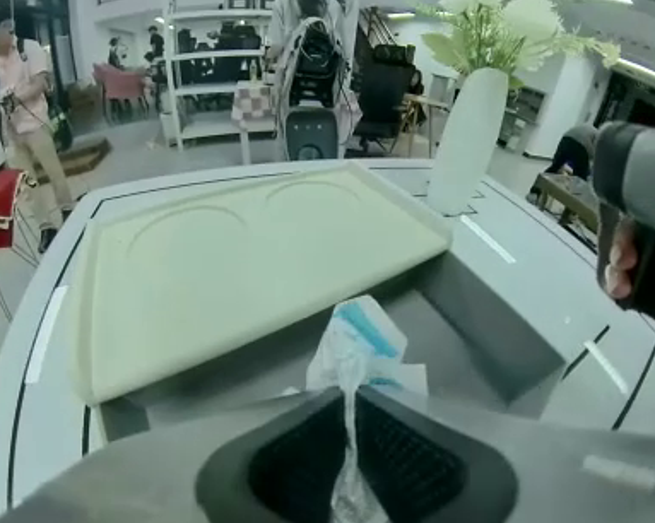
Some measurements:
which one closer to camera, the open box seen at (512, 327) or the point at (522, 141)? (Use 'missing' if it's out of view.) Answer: the open box seen at (512, 327)
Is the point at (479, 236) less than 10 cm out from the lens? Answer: no
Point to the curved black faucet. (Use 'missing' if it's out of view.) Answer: missing
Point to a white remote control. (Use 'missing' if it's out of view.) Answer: missing
